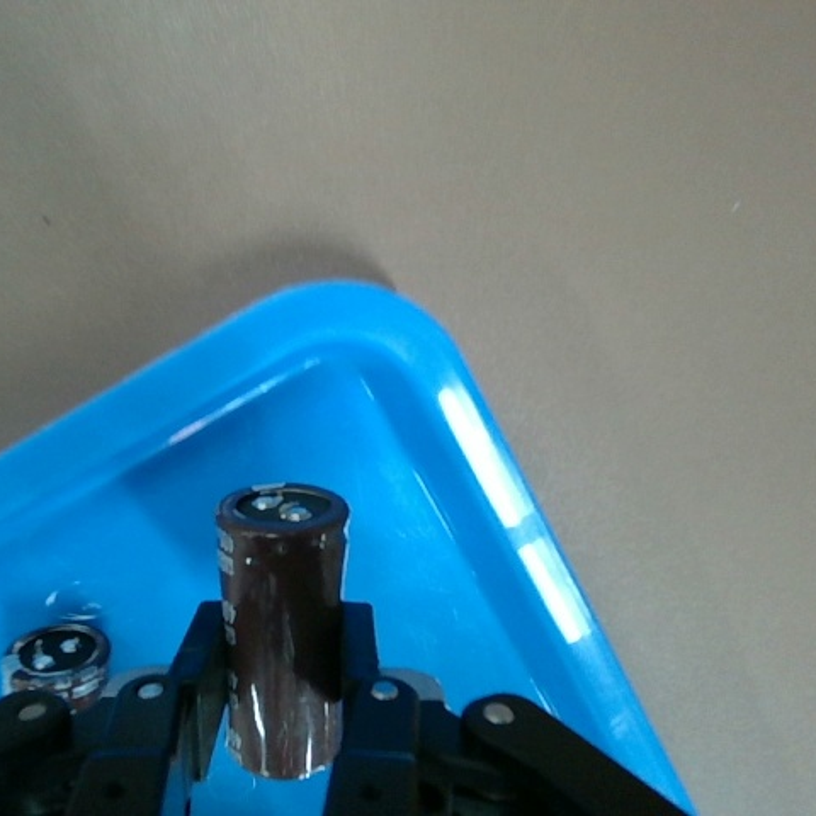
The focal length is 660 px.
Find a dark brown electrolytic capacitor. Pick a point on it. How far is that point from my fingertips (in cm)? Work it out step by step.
Where the fingertips would meet: pixel (283, 664), depth ≈ 16.4 cm
Dark brown electrolytic capacitor: pixel (279, 531), depth ≈ 13.5 cm
Forward = object depth − fingertip depth = 13.5 − 16.4 = -2.9 cm
Right of the fingertips ≈ 0.1 cm
Down from the fingertips ≈ -3.9 cm
Total distance = √(forward² + right² + down²) = √((-2.9)² + 0.1² + (-3.9)²) = 4.9 cm
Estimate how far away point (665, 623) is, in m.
0.221
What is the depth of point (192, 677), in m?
0.124
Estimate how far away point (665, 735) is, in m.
0.233
